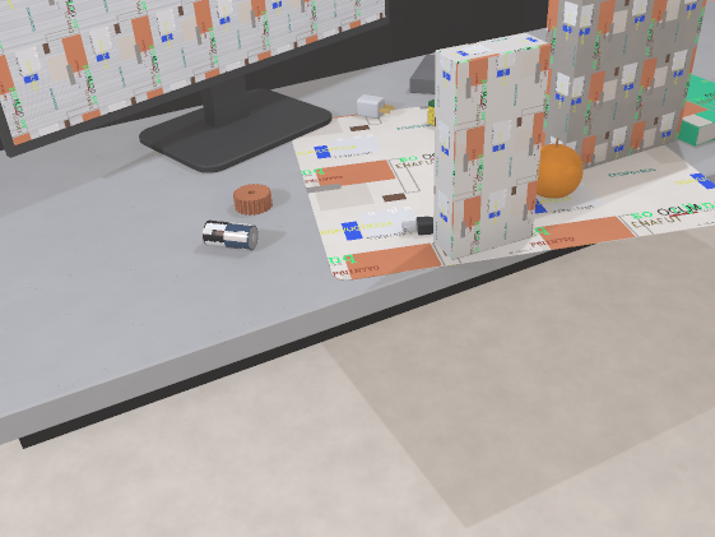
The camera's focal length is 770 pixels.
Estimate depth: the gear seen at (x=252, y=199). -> 0.829 meters
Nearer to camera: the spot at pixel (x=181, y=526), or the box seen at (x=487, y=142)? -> The box seen at (x=487, y=142)
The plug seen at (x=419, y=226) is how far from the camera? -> 0.775 meters
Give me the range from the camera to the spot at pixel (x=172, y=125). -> 1.030 meters
